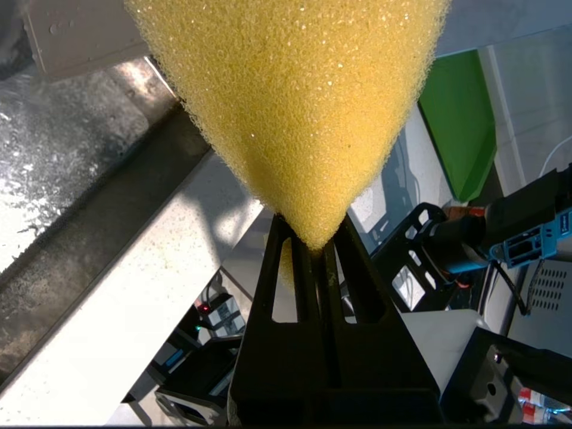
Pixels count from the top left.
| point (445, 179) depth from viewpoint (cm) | 89.3 |
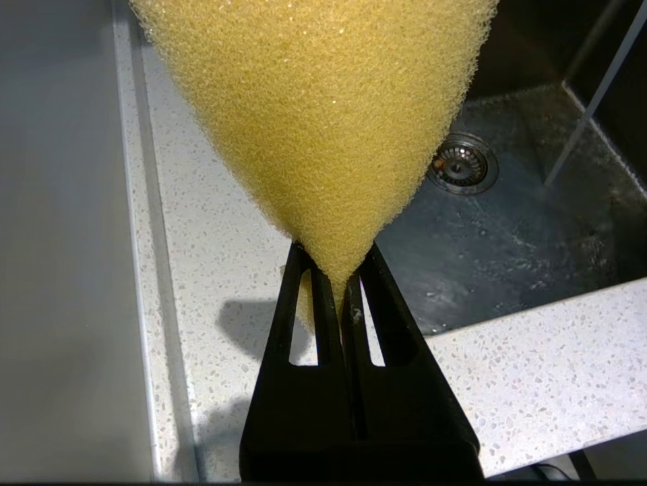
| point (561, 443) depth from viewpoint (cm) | 30.4 |
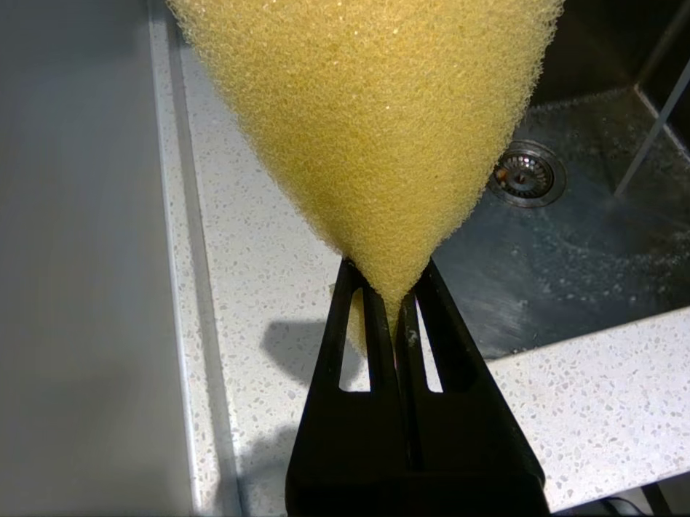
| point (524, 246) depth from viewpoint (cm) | 61.7 |
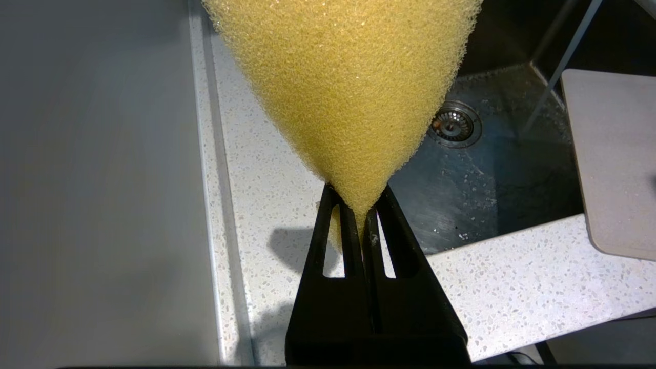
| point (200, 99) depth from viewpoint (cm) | 37.0 |
